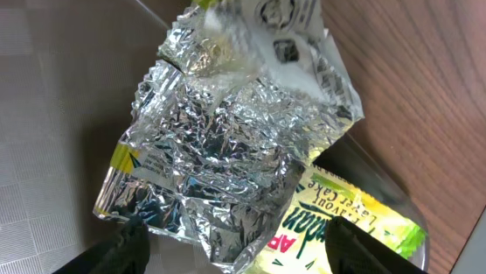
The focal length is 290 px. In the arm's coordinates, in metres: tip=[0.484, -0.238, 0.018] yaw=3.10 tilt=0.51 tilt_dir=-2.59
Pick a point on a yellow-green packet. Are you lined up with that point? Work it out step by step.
Yellow-green packet: at (289, 265)
Where the gripper would land: (231, 232)
Error right in the picture ≈ 0.026 m
Error up in the picture ≈ -0.022 m
Picture right, in the arm's axes = (cos(yaw), sin(yaw)) = (cos(3.10), sin(3.10)) = (-0.999, 0.042)
Picture up, in the arm's axes = (-sin(yaw), cos(yaw)) = (-0.042, -0.999)
Move = error right × picture right + error up × picture up = 0.026 × (-0.999, 0.042) + (-0.022) × (-0.042, -0.999) = (-0.025, 0.023) m
Target = tip + move = (0.484, -0.238) + (-0.025, 0.023) = (0.459, -0.215) m
Length of the move = √((-0.025)² + 0.023²) = 0.034 m
Lined up (within 0.02 m)? 0.034 ≥ 0.02, so no
